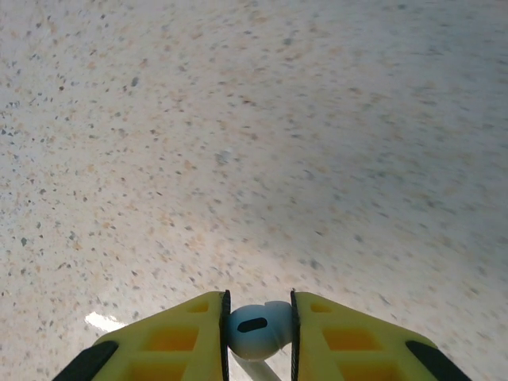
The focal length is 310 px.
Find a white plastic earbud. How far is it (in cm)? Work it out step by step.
Pixel: (258, 329)
Endpoints: (259, 305), (259, 360)
Apparent size = 360 − 305 = 55 px
Actual size ≈ 1.4 cm
Depth = focal length × actual size ÷ apparent size = 310 × 1.4 ÷ 55 = 7.9 cm
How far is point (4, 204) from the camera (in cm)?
16.7
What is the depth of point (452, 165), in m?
0.159
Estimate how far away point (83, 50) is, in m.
0.170
